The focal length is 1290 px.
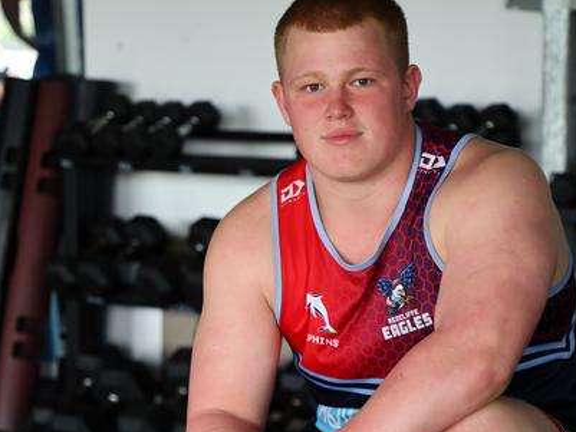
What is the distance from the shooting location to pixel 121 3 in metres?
4.06

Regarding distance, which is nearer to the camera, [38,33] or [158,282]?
[158,282]

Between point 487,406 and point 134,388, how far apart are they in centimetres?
229

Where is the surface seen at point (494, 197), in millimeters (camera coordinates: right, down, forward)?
(254, -23, 1587)

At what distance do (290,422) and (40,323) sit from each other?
0.88 metres

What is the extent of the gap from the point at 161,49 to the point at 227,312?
2359mm

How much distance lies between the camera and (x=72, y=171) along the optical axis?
3834 millimetres

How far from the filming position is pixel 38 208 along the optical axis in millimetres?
3867

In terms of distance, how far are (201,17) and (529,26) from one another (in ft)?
3.40

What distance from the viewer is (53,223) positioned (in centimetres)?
389

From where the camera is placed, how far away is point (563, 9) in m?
3.06

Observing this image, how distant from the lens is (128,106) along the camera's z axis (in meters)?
3.89

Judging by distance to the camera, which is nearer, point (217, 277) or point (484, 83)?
point (217, 277)

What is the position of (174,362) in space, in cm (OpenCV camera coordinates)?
(-32, 41, 364)

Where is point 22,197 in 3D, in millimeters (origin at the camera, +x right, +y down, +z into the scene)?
(-795, -56, 3872)

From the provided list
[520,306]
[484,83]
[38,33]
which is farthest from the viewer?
[38,33]

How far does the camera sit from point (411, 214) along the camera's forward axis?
1670 millimetres

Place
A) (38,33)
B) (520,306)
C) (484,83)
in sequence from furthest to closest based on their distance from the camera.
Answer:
1. (38,33)
2. (484,83)
3. (520,306)

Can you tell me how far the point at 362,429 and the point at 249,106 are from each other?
8.03 feet

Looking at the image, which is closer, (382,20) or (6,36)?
(382,20)

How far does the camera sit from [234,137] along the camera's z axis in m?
3.76

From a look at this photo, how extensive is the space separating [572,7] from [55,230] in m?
1.70

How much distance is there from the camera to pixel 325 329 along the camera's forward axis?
5.62 feet
